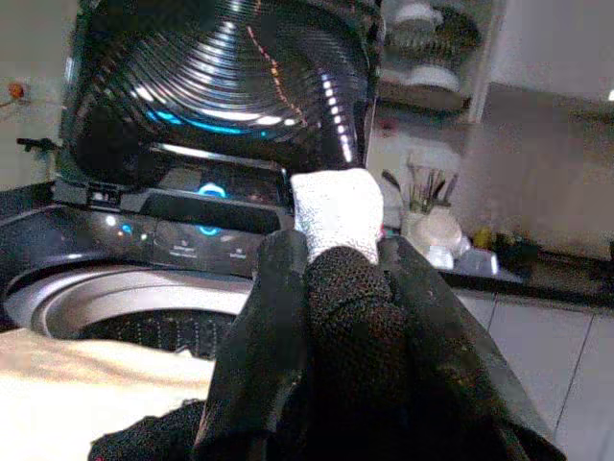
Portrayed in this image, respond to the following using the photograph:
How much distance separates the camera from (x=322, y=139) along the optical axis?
62.5 centimetres

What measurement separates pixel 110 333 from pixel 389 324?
2.005ft

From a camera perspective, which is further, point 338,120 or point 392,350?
point 338,120

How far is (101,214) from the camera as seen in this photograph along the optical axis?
545 millimetres

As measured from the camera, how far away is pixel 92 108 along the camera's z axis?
541 millimetres

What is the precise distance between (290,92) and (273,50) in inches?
2.66

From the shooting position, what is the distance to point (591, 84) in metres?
1.106

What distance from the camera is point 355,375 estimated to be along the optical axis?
0.064 m

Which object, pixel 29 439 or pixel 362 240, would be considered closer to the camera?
pixel 362 240

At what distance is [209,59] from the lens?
1.889 feet

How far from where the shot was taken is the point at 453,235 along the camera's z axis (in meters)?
1.143

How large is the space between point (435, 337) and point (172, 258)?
22.06 inches

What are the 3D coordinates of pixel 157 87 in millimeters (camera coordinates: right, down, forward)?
(-218, -201, 559)

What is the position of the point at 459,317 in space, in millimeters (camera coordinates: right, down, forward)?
(25, 15, 65)

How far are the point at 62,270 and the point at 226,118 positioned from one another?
31.2cm

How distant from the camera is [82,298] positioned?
0.555 meters

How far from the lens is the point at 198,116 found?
1.886 feet

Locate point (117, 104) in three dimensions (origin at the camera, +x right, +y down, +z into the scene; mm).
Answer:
(-271, -174, 548)

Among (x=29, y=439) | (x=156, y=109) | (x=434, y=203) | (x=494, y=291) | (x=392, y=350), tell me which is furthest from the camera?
(x=434, y=203)

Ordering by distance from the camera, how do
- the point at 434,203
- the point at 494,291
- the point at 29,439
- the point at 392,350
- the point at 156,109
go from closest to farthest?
1. the point at 392,350
2. the point at 29,439
3. the point at 156,109
4. the point at 494,291
5. the point at 434,203

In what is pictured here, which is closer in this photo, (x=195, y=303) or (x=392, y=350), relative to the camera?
(x=392, y=350)

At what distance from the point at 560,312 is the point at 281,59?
0.911 m

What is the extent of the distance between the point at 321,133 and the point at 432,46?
2.748ft
